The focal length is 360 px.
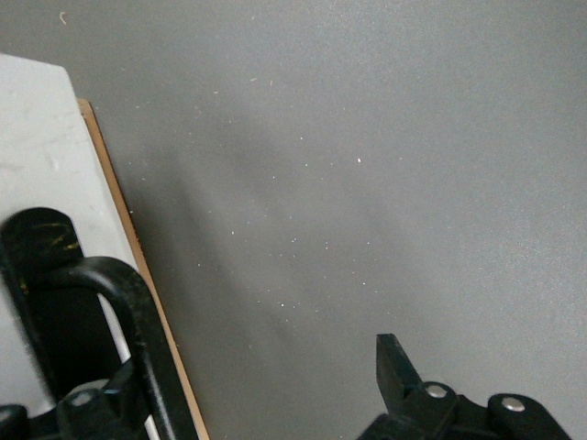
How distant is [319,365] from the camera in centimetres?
29.5

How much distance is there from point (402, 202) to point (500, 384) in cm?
16.6

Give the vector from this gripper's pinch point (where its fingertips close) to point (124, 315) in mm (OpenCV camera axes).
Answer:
(-50, -30, -41)

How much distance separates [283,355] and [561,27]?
297mm

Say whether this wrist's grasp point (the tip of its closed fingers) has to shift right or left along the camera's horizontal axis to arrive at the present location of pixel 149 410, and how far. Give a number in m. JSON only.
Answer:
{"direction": "left", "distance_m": 0.043}

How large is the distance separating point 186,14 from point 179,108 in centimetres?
6.3

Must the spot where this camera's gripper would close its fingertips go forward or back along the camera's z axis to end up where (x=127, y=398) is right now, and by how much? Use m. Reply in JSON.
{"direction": "back", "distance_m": 0.048}

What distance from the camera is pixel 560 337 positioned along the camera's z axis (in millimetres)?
259

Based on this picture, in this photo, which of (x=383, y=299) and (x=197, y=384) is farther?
(x=197, y=384)

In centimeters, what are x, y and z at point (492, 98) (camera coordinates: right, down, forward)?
(12.6, -8.1, 22.8)

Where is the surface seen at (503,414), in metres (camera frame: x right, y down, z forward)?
(0.055, 0.051, 0.093)

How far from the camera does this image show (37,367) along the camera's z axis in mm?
126

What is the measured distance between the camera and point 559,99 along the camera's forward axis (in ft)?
0.729

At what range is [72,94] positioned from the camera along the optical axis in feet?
0.509

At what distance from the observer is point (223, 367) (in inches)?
12.14

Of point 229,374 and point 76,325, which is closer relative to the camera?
point 76,325

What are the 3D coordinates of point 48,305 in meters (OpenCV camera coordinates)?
(-0.091, 0.030, 0.129)

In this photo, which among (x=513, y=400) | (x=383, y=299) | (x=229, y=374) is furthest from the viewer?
(x=229, y=374)

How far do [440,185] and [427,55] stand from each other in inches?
3.36

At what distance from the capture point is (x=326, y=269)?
27.3 cm

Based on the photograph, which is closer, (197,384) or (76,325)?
(76,325)

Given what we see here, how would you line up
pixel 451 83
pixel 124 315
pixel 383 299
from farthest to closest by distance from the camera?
1. pixel 383 299
2. pixel 451 83
3. pixel 124 315

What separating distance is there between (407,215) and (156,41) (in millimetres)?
216

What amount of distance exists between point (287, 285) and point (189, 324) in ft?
0.310

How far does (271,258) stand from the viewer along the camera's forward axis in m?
0.277

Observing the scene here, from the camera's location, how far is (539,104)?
0.736 ft

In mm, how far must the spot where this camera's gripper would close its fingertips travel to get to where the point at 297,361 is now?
143
